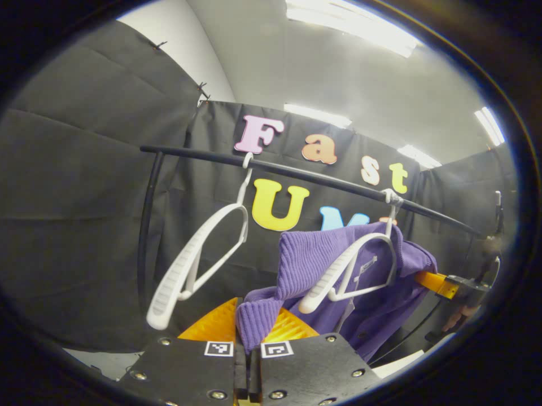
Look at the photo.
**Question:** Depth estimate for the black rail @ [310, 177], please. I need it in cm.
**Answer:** approximately 35.0 centimetres

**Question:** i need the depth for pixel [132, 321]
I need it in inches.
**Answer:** approximately 23.7 inches

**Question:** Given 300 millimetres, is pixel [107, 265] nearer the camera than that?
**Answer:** no

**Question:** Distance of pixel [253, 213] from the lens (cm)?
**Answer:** approximately 104.7 centimetres

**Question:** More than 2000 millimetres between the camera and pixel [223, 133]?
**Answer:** no

